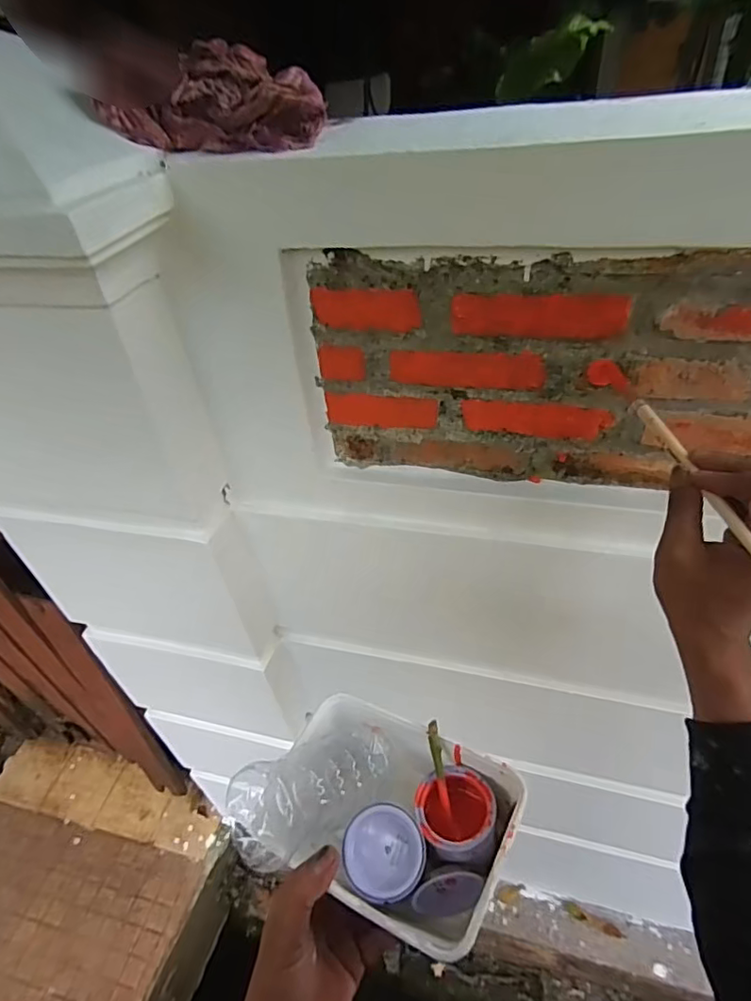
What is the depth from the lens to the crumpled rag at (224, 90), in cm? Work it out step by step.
Opposite edges: (94, 104), (326, 106)
Physical size across the view ≈ 20.8 cm
Apparent size = √((326 - 94)² + (106 - 104)²) = 232 px
Focal length ≈ 540 px
Depth = focal length × physical size / apparent size = 540 × 20.8 / 232 = 48.4 cm
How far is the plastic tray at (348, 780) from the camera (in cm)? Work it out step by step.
Opposite edges: (268, 774), (498, 879)
Physical size across the view ≈ 18.6 cm
Apparent size = √((498 - 268)² + (879 - 774)²) = 253 px
Depth = focal length × physical size / apparent size = 540 × 18.6 / 253 = 39.7 cm
